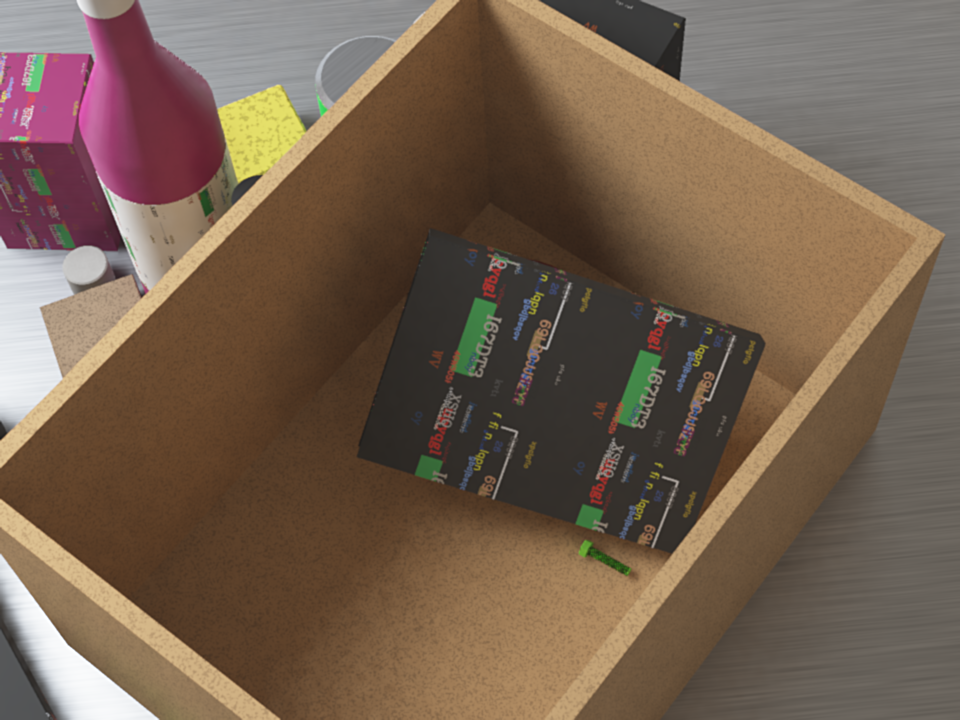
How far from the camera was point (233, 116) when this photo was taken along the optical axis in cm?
115.6

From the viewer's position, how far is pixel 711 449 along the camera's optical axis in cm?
99.7

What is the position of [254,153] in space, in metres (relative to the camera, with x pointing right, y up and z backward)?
(-0.147, 0.134, -1.141)

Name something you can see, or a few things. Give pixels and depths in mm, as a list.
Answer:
- box (49,157): 1059 mm
- book (558,393): 986 mm

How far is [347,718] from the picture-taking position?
992 millimetres

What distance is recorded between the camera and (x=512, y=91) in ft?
3.37

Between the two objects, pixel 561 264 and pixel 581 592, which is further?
pixel 561 264

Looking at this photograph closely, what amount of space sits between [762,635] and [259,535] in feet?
0.99

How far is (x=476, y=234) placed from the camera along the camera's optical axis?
1.14m

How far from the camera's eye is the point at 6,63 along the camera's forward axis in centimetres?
107.5

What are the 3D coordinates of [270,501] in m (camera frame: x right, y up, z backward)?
(-0.127, -0.085, -1.058)

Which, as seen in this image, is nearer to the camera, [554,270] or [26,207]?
[554,270]

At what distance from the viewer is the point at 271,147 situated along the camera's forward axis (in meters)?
1.14

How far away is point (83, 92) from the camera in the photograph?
1.06m

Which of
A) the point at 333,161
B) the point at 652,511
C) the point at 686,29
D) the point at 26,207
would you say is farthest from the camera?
the point at 686,29

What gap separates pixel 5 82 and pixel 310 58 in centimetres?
23.4

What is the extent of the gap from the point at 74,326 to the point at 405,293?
0.21 meters

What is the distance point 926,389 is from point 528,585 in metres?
0.28
